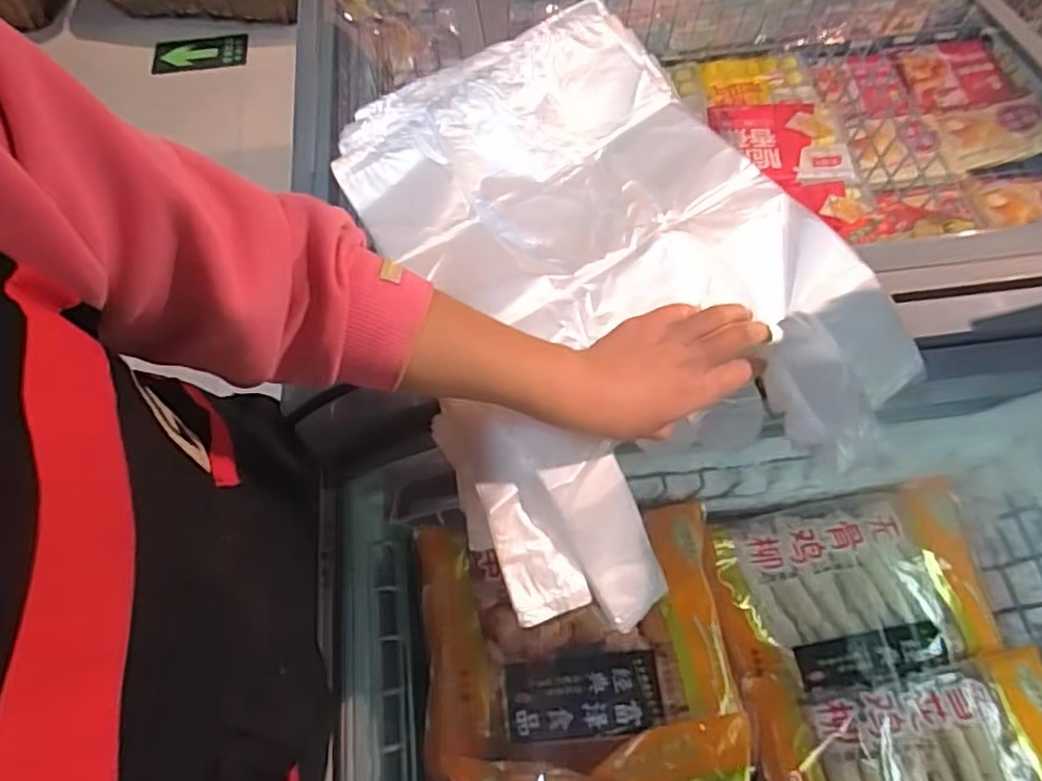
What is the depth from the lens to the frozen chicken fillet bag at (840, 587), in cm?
74.9
